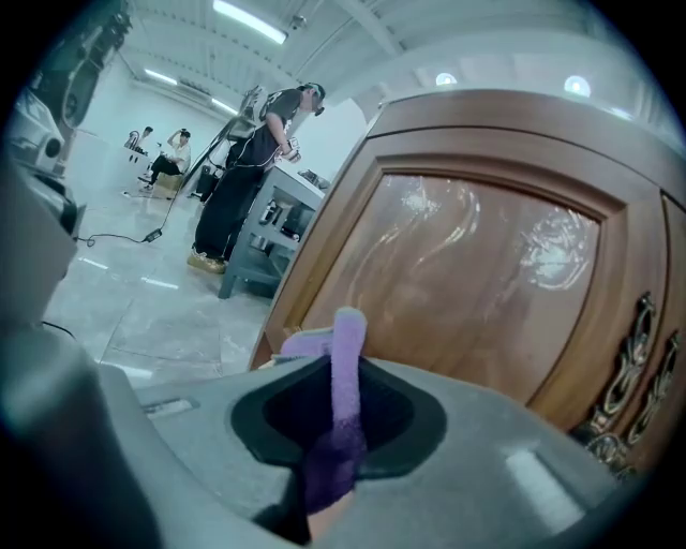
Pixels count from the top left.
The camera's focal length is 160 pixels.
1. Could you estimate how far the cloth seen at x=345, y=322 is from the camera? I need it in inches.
4.1
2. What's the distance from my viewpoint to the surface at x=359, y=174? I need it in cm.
15.5
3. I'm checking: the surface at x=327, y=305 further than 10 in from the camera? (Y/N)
N
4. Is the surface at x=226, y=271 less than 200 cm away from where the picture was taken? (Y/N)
Y
